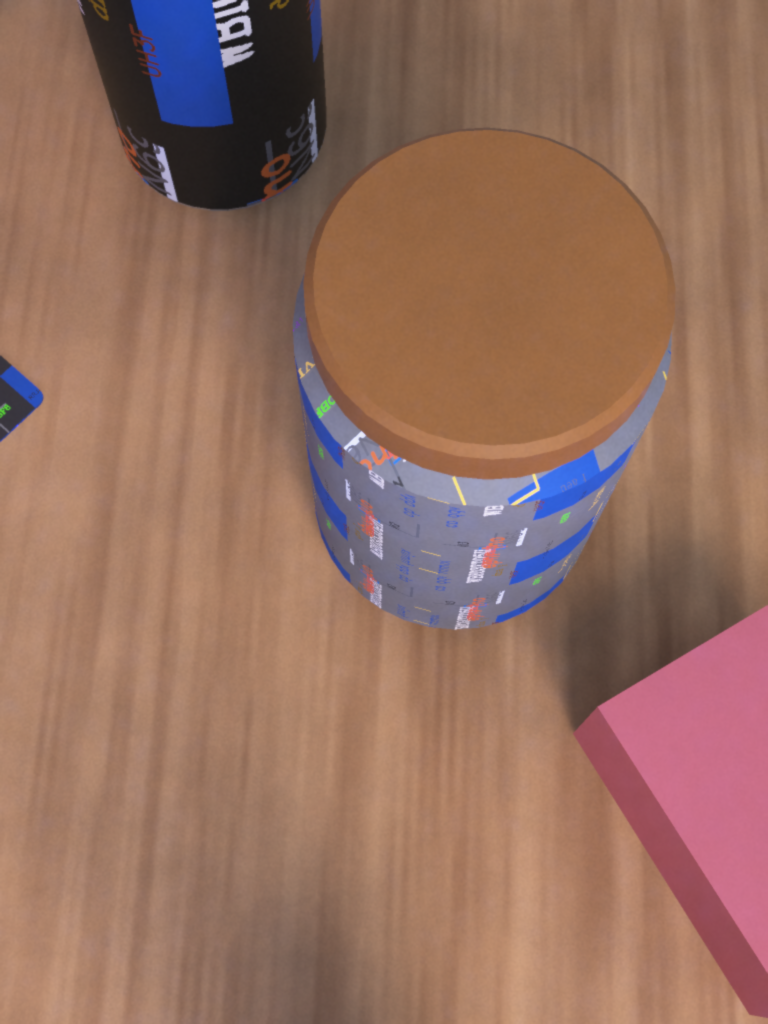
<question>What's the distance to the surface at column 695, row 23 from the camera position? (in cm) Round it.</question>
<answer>43 centimetres</answer>
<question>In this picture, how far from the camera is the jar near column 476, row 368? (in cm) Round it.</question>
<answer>24 centimetres</answer>
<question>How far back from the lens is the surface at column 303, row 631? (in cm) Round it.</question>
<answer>36 centimetres</answer>
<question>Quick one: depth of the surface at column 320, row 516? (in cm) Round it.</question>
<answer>34 centimetres</answer>
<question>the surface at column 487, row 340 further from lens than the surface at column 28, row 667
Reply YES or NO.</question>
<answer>NO</answer>
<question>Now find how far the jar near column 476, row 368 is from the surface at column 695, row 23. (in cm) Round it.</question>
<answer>25 centimetres</answer>
